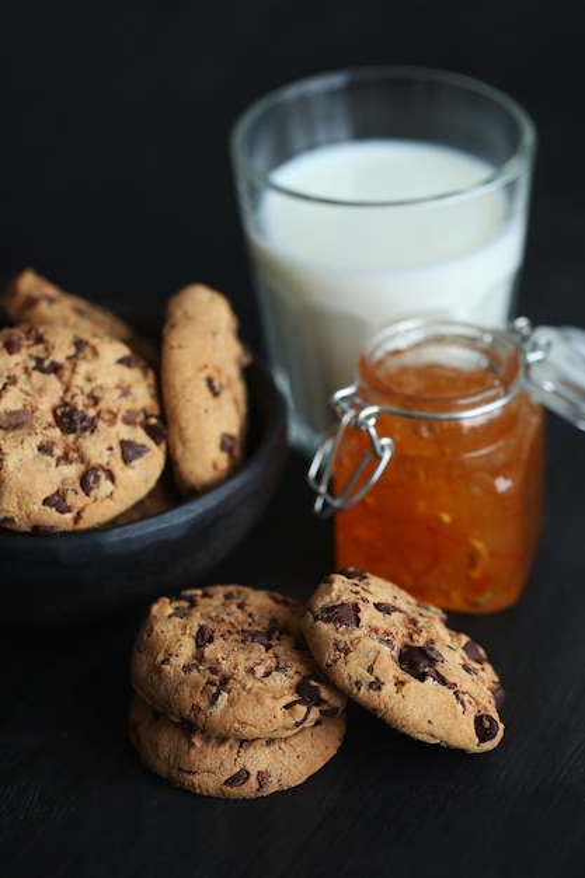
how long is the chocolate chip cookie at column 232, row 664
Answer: 5.0 cm
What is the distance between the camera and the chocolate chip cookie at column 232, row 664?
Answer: 46.8 cm
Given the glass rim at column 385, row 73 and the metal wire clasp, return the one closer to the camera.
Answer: the metal wire clasp
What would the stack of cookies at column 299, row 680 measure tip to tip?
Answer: 8.2 cm
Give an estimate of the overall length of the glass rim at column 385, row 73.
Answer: 8.9 cm
